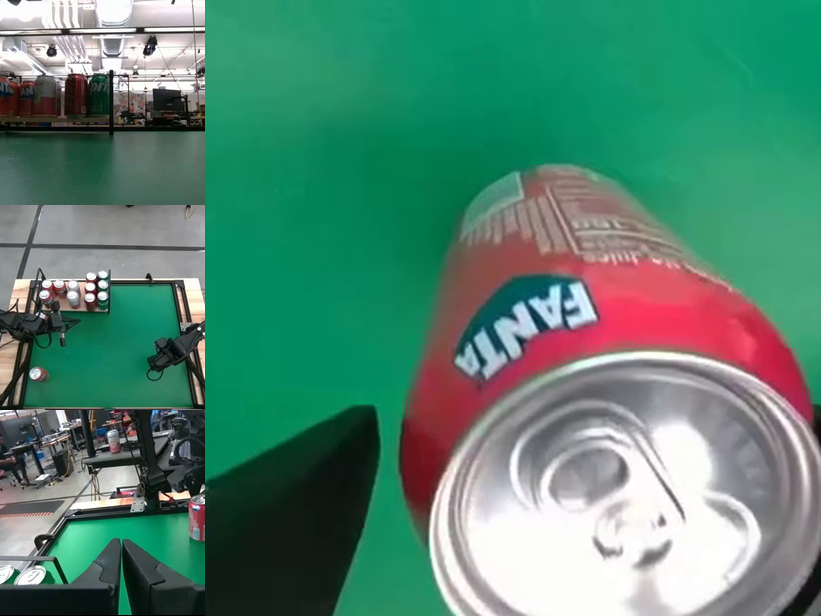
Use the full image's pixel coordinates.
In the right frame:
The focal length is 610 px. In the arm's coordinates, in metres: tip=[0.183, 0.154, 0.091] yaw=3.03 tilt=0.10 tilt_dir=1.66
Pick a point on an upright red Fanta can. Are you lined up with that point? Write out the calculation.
Upright red Fanta can: pixel (600, 326)
Going straight down, the gripper lands at: (598, 434)
Offset right in the image ≈ -0.002 m
Offset up in the image ≈ 0.030 m
Image right, in the arm's axes = (cos(yaw), sin(yaw)) = (cos(3.03), sin(3.03)) = (-0.994, 0.111)
Image up, in the arm's axes = (-sin(yaw), cos(yaw)) = (-0.111, -0.994)
Move = offset right × image right + offset up × image up = -0.002 × (-0.994, 0.111) + 0.030 × (-0.111, -0.994) = (-0.001, -0.030) m
New position = tip + move = (0.183, 0.154) + (-0.001, -0.030) = (0.182, 0.124) m
Distance to move = √((-0.001)² + (-0.030)²) = 0.030 m
Lined up (within 0.02 m)? 0.030 ≥ 0.02, so no
